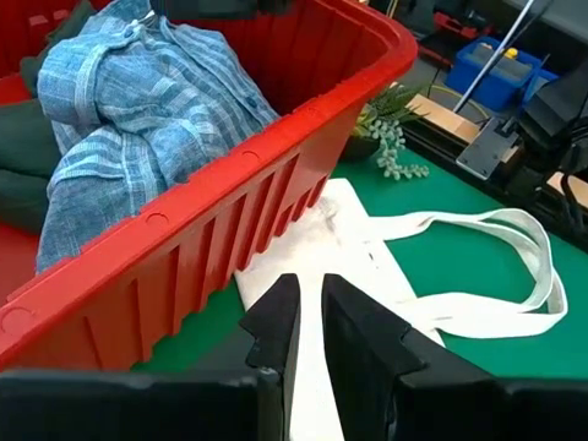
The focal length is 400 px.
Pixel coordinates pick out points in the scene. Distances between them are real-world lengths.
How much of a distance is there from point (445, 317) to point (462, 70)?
2772mm

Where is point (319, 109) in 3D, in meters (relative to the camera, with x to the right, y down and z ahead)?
(0.016, -0.073, 0.265)

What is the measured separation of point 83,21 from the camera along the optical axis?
19.33 inches

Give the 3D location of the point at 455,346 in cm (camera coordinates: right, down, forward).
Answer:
(16.1, 12.7, 41.2)

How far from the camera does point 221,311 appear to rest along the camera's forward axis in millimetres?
373

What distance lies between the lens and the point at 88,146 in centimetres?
26.9

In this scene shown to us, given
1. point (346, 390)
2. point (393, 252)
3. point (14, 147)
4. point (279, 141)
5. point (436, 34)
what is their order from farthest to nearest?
point (436, 34) → point (393, 252) → point (14, 147) → point (279, 141) → point (346, 390)

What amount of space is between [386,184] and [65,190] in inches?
16.31

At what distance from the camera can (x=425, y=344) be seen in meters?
0.069

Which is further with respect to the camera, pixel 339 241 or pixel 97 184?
pixel 339 241

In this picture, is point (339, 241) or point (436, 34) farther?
point (436, 34)

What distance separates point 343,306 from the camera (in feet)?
0.277

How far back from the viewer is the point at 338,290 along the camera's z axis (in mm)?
94

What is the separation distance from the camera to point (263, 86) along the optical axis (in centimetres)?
46.5

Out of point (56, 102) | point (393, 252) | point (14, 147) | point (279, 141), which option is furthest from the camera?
point (393, 252)

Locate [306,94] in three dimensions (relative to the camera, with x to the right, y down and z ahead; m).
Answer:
(0.013, -0.138, 0.440)

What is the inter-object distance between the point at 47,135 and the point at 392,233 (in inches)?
15.92

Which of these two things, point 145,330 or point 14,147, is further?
point 14,147

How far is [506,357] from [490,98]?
8.565 feet

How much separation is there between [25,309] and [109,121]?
0.201 meters

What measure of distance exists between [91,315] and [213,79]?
24.6 centimetres

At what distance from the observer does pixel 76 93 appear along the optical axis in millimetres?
289

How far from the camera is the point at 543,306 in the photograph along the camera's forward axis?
470 millimetres
